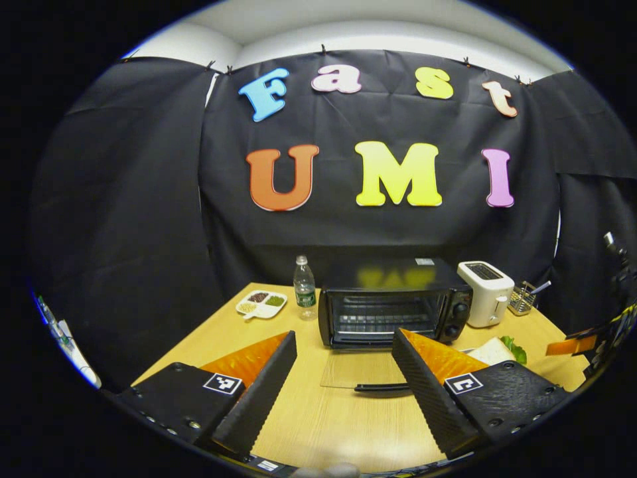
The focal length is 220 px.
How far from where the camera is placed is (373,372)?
0.368 metres

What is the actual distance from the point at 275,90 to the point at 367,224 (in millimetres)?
849

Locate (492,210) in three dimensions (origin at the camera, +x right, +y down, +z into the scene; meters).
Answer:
(0.707, -0.139, 0.650)

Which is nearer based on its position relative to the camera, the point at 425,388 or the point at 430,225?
the point at 425,388

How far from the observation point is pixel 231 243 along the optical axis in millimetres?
906

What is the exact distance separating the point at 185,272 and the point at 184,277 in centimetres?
2.6

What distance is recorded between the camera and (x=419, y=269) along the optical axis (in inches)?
18.84

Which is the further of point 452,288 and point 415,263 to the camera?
point 415,263

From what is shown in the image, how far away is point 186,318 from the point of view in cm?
73.3

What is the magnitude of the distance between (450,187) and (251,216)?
83.1 cm

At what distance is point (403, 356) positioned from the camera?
0.107 metres

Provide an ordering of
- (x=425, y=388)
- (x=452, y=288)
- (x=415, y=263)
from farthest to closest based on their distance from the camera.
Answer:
(x=415, y=263) → (x=452, y=288) → (x=425, y=388)

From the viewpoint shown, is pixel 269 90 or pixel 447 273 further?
pixel 269 90

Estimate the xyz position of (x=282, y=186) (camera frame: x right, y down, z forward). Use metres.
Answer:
(-0.151, -0.238, 0.830)

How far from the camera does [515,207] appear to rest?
0.615m

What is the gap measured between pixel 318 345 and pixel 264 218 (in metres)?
0.588

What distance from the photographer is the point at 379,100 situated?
71.1cm

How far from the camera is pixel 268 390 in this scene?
81 mm

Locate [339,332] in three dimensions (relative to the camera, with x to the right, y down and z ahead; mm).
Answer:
(45, 261, 470)

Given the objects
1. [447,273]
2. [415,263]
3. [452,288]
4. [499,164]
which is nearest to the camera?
[452,288]

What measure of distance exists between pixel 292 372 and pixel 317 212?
2.059 feet

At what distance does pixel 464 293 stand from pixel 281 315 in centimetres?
52.0

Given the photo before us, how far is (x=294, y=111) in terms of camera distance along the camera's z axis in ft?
2.568
